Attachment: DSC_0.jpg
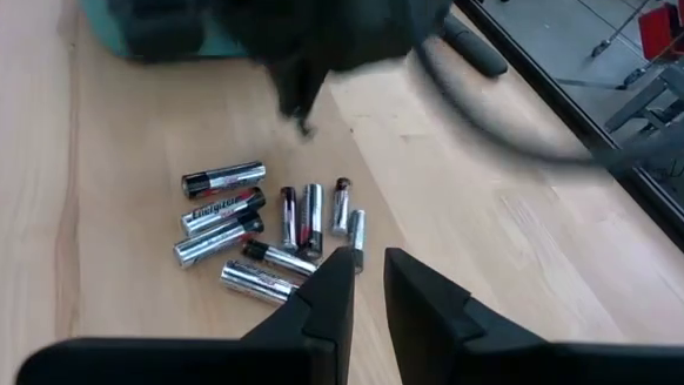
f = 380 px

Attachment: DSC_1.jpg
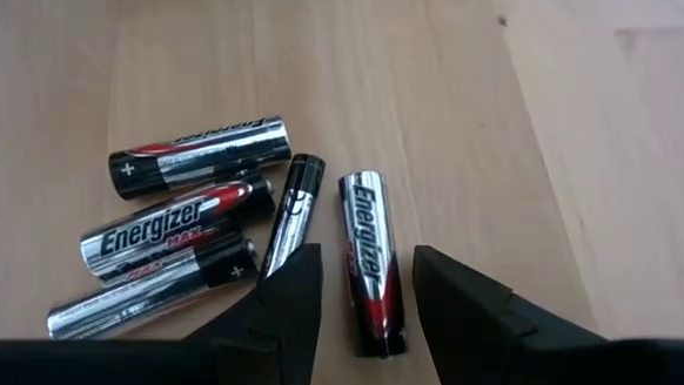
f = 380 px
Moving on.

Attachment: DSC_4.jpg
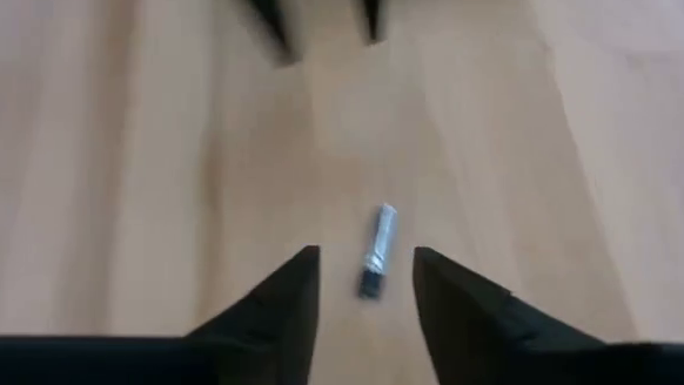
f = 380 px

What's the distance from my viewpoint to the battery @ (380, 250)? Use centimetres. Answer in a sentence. That's 18.1 cm.
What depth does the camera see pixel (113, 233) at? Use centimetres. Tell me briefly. Around 17.9 cm.
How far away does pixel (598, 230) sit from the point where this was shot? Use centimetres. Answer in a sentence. Its depth is about 19.1 cm.
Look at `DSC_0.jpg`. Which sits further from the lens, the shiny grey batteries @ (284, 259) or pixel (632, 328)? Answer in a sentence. I'd go with pixel (632, 328).
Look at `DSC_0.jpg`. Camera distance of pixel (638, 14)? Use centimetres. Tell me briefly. Looks like 372.1 cm.
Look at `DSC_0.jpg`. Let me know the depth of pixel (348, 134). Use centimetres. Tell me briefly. Roughly 31.1 cm from the viewpoint.
